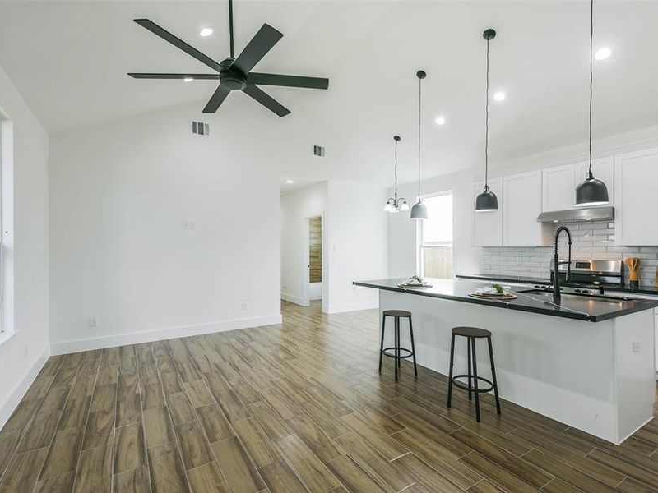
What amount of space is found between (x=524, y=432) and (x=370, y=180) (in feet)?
18.8

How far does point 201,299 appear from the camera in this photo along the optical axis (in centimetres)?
553

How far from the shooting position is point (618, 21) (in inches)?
119

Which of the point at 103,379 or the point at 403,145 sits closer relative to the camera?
the point at 103,379

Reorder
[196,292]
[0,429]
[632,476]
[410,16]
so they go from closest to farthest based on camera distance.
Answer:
[632,476], [0,429], [410,16], [196,292]

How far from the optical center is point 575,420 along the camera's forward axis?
2.60 metres

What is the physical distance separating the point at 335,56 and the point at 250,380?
400 cm

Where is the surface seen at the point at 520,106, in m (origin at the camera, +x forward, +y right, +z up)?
(4.40, 2.46, 1.80)

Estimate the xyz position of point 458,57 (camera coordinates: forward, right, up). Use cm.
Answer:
(388, 146, 213)

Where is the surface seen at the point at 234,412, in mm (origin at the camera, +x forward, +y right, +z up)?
(2937, -792, -1404)

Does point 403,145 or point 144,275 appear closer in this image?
point 144,275

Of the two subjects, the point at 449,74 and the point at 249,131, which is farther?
the point at 249,131

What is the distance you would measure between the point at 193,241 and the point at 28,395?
2.72 m

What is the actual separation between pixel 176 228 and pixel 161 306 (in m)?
1.18

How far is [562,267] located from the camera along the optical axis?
15.4 feet

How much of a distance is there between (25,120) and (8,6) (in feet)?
5.35

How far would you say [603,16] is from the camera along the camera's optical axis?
2995 mm

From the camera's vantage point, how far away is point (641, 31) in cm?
304

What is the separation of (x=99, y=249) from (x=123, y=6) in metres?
3.34

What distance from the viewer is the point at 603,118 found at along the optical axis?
13.6ft

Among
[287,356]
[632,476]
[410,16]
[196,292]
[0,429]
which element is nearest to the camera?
[632,476]

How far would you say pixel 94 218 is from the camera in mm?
4794

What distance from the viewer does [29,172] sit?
3.64 m
